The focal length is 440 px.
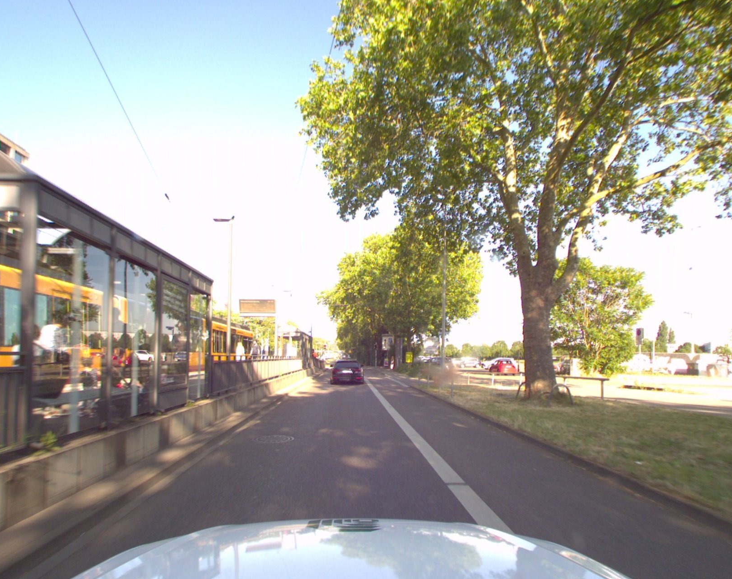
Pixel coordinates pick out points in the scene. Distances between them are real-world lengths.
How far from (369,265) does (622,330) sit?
70.4ft

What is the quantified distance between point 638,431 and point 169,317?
27.9ft

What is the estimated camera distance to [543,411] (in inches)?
429

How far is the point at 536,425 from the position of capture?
8409 millimetres

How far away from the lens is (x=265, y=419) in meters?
10.2

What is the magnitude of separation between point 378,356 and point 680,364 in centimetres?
3653

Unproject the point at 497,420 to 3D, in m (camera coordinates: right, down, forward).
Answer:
(2.82, 2.80, 9.43)

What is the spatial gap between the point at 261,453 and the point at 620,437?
564 cm

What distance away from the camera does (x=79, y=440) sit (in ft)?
14.3

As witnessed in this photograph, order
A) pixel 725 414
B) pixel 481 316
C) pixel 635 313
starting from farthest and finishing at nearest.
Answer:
1. pixel 481 316
2. pixel 635 313
3. pixel 725 414

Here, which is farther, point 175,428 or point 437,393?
point 437,393

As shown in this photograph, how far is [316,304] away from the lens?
5785 cm

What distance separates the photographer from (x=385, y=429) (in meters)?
8.71

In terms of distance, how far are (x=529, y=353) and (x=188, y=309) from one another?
1071 centimetres

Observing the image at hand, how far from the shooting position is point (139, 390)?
6671 mm

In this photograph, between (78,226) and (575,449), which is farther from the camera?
(575,449)

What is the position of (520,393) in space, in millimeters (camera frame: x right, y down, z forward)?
(5637, 3839, 16277)

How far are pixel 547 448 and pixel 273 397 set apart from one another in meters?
9.84

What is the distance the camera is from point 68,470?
4.03 m

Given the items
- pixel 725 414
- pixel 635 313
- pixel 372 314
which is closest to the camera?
pixel 725 414

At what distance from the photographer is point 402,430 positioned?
28.3 ft

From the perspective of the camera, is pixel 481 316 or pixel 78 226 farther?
pixel 481 316

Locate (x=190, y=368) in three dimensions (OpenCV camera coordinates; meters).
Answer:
(-3.34, 1.47, 7.95)
